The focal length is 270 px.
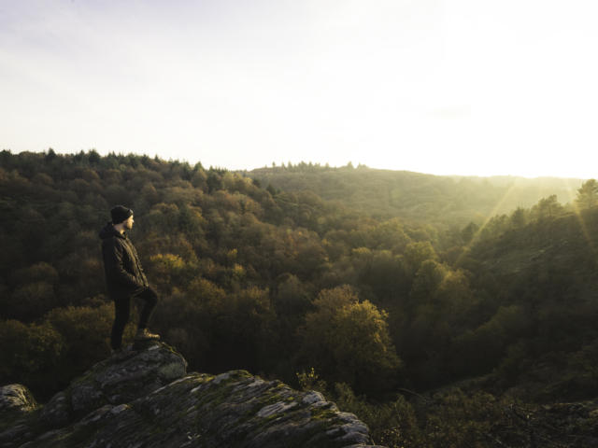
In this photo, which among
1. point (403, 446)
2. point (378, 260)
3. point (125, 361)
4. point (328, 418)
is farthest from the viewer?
point (378, 260)

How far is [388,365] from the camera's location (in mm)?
26984

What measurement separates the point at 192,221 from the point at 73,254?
19.6 m

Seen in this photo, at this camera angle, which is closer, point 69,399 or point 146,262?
point 69,399

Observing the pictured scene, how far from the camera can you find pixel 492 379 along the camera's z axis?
968 inches

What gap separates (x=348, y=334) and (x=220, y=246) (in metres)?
33.0

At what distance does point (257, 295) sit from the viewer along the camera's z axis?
39.3 meters

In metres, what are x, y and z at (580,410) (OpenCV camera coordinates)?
(10.09, 6.68, 9.77)

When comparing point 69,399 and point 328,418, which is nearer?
point 328,418

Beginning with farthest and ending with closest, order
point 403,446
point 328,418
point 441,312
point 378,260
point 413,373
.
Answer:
point 378,260 > point 441,312 > point 413,373 > point 403,446 > point 328,418

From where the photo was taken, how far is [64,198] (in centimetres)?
5625

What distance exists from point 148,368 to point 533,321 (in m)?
38.5

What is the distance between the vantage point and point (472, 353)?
2967cm

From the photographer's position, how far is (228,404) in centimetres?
557

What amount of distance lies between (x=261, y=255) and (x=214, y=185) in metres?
34.8

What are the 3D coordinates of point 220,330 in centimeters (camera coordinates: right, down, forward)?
(-1027, 1408, 3591)

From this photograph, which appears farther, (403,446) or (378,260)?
(378,260)

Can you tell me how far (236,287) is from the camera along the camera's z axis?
141ft

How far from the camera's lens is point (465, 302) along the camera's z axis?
127 feet

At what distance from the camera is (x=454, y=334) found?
34.3 metres

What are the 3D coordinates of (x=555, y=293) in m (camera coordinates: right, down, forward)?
(30.90, 8.39, 32.88)

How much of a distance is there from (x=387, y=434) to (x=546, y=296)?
3879cm

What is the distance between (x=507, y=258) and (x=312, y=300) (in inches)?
1323
